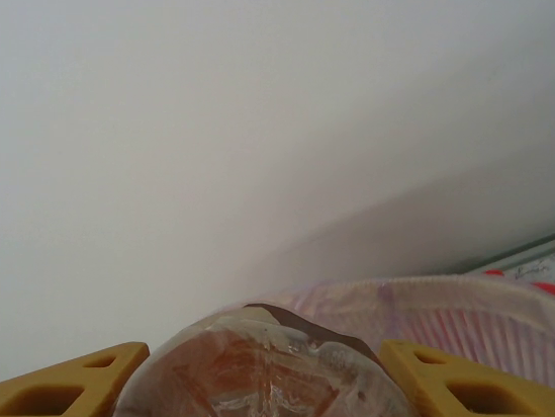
point <354, 415> depth estimate - 2.6in.
depth to point <278, 335> - 2.8in.
est. distance point <278, 335> to point <169, 86> - 14.7in.
point <302, 127> depth - 17.1in.
extra camera distance point <169, 86> compared to point <409, 296> - 7.2in.
depth to point <314, 108> - 16.7in.
viewer distance to point <102, 226> - 19.5in.
point-to-point distance point <102, 226>–point <302, 127> - 11.0in.
